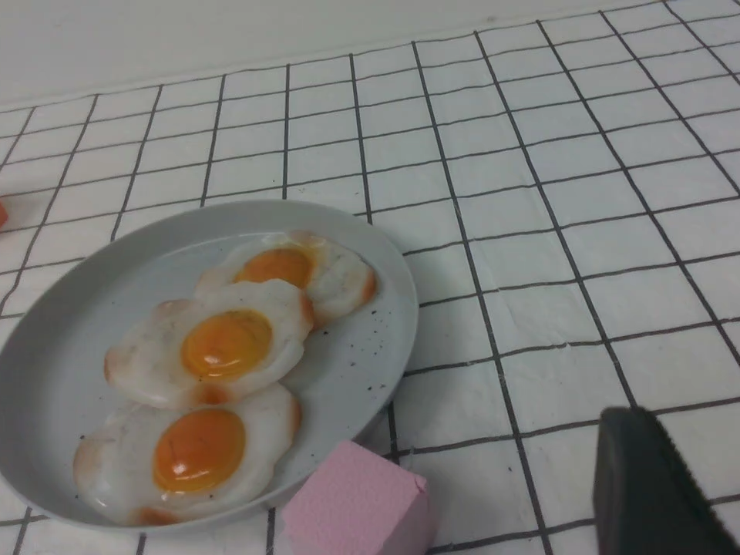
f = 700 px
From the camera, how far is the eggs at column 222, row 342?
About 30.4 cm.

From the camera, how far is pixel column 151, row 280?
About 36.8 cm.

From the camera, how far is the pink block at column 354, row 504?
About 22.0 cm.

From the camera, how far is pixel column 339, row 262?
About 34.4 cm.

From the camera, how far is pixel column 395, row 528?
About 21.2 cm.

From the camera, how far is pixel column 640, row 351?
About 28.5 cm.

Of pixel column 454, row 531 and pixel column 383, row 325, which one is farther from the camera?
Pixel column 383, row 325.

